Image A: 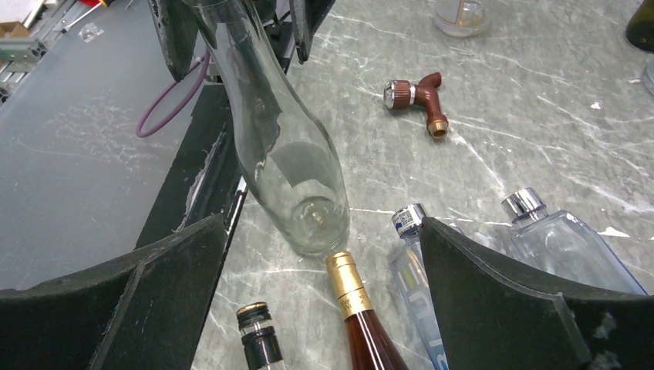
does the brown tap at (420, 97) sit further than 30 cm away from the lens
Yes.
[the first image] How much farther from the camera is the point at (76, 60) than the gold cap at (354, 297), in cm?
32.2 cm.
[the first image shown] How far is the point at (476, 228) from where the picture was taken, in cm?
37.1 cm.
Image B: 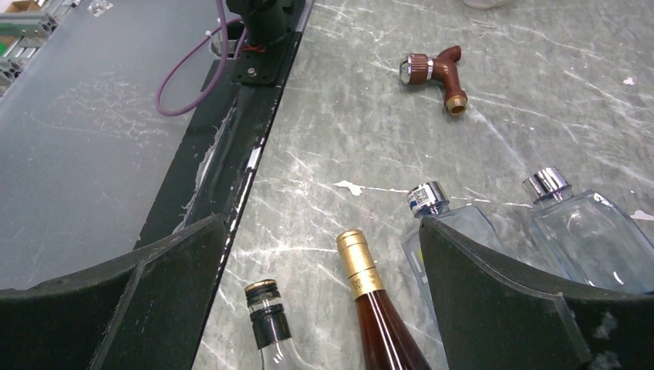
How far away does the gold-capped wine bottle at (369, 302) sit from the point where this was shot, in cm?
28.5 cm.
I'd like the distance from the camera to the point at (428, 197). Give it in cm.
29.3 cm.
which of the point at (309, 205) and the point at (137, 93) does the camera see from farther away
The point at (137, 93).
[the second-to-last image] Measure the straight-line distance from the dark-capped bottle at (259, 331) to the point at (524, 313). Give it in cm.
25.6 cm.
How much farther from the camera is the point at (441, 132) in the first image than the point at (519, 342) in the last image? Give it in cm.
35.3 cm.
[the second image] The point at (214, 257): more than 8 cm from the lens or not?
Yes.
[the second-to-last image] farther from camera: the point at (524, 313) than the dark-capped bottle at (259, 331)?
No.
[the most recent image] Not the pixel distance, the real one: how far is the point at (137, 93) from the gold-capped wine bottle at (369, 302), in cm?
47.8 cm.
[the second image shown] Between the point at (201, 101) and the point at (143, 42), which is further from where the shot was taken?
The point at (143, 42).
